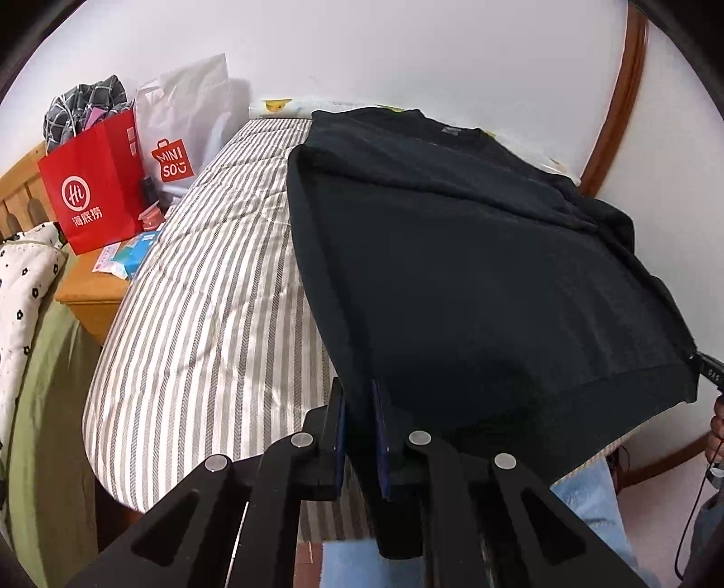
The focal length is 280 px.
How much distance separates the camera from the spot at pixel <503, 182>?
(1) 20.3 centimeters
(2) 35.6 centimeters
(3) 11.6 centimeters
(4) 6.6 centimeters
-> (2)
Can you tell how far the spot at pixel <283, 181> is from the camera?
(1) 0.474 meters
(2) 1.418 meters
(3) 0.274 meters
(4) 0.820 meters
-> (3)
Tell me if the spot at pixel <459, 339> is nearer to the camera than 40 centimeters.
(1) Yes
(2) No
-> (1)
